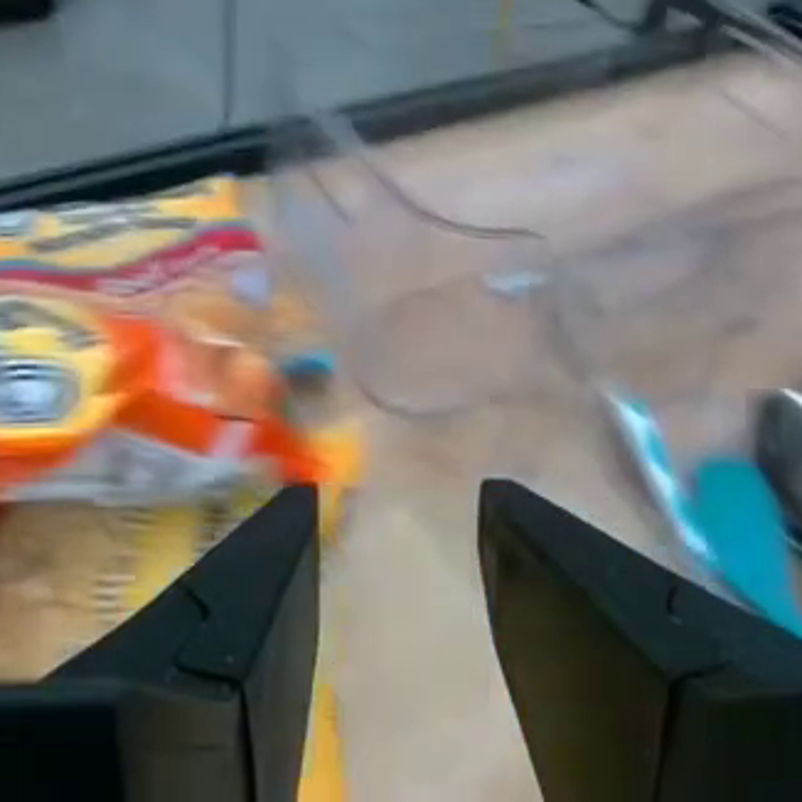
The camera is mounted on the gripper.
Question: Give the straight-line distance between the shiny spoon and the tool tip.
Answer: 0.277 m

